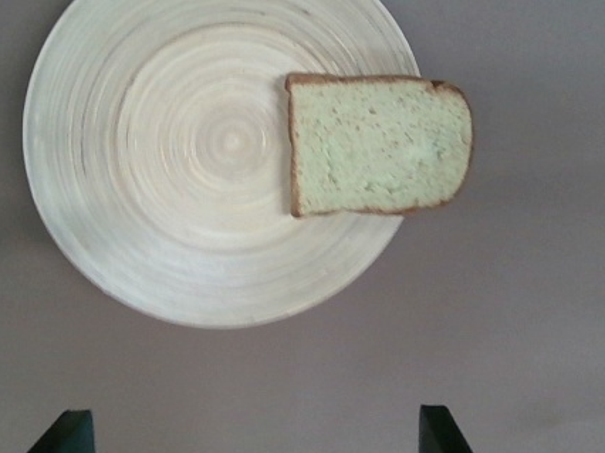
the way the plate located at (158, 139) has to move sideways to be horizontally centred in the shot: right.
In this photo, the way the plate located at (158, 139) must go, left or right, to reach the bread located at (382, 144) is right.
